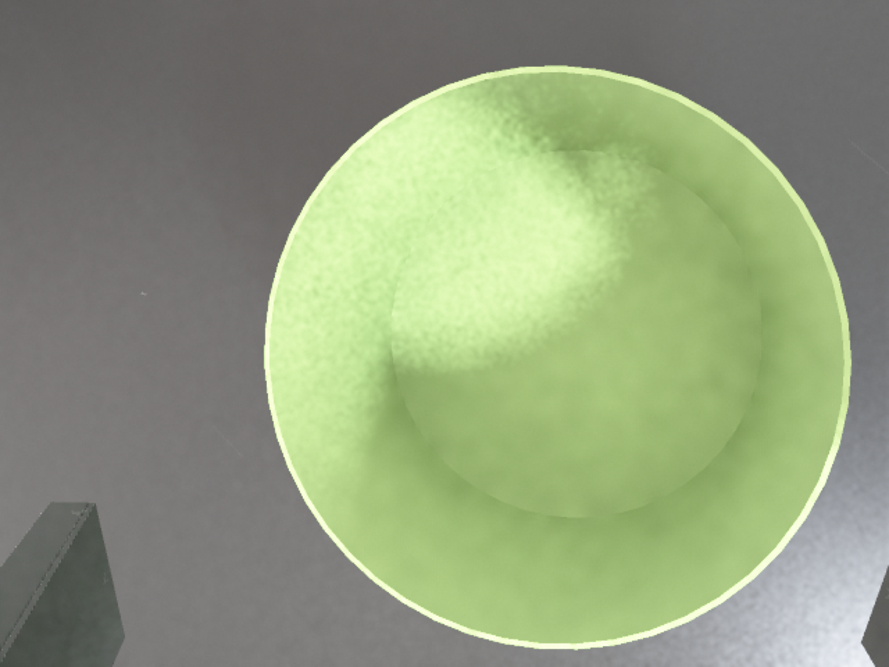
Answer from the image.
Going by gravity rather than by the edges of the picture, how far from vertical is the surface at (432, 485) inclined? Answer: 5 deg
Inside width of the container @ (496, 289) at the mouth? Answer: 10.2 centimeters
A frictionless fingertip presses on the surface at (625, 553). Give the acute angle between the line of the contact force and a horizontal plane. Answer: 5 deg
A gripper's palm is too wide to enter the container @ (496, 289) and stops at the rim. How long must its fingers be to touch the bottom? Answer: 6.0 centimeters
